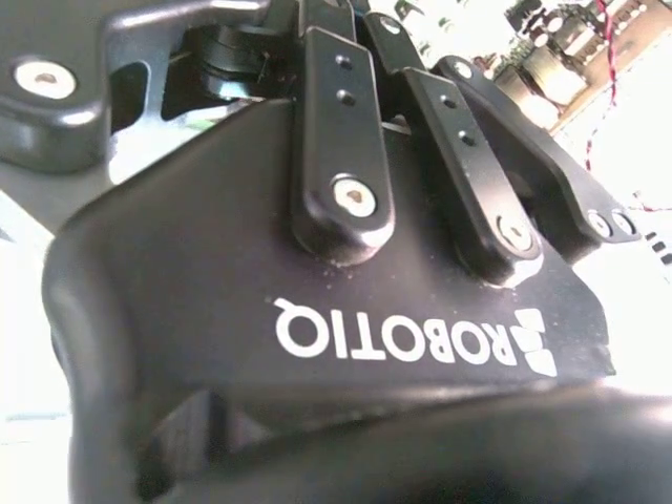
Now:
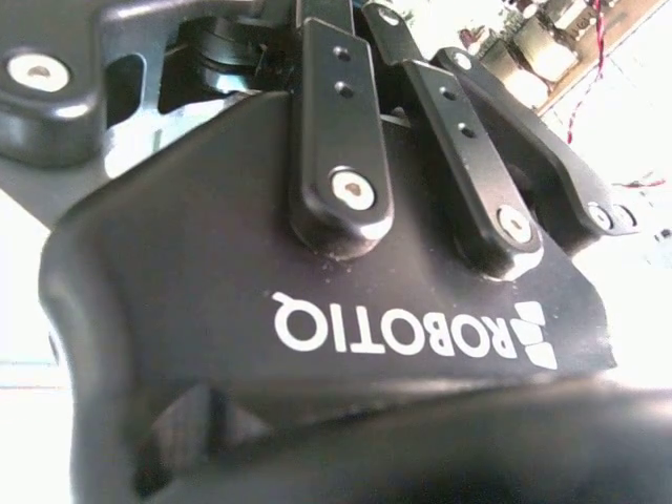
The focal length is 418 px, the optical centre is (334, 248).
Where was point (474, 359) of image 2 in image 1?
moved
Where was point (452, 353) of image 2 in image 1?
moved
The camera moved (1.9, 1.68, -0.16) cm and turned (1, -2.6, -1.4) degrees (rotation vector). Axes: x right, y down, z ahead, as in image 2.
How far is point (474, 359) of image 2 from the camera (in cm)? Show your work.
In image 1: it moved, so can't triangulate
Depth ≈ 7.6 cm
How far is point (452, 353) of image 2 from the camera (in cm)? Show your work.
In image 1: it moved, so can't triangulate
Depth ≈ 7.5 cm
